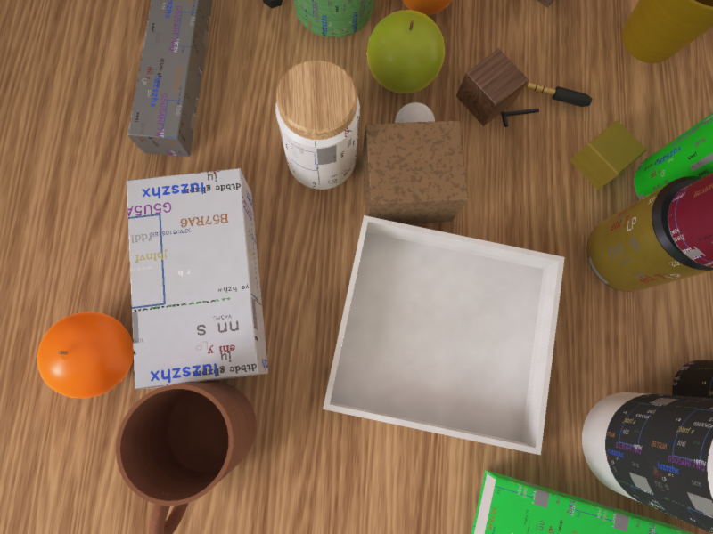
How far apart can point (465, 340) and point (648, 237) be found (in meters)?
0.169

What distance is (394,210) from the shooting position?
0.438 metres

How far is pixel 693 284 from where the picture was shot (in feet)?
1.572

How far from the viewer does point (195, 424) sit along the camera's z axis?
0.433 meters

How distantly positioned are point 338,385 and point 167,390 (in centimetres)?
15.2

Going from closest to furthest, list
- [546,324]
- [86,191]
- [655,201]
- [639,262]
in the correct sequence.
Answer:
[655,201] → [639,262] → [546,324] → [86,191]

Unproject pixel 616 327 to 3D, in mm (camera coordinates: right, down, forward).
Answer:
(241, 57, 468)

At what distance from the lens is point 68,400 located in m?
0.437

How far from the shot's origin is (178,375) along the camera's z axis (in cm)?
38.7

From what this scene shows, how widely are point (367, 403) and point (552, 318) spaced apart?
0.175 meters

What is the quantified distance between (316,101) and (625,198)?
322 millimetres

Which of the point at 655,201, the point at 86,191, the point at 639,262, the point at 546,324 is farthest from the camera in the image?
the point at 86,191

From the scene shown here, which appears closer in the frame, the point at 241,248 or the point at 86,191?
the point at 241,248

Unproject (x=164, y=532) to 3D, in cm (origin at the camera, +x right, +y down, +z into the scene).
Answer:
(-13.5, 18.7, 35.3)

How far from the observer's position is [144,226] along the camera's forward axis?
0.410 meters

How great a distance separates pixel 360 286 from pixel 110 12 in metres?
0.382

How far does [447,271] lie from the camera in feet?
1.542

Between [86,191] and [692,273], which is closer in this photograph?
[692,273]

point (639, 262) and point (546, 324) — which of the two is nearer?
point (639, 262)

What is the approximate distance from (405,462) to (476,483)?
0.064 m

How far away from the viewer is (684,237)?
35.6 centimetres

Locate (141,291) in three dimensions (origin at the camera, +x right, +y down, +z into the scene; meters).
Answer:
(-0.171, 0.019, 0.399)

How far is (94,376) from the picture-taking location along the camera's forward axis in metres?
0.389
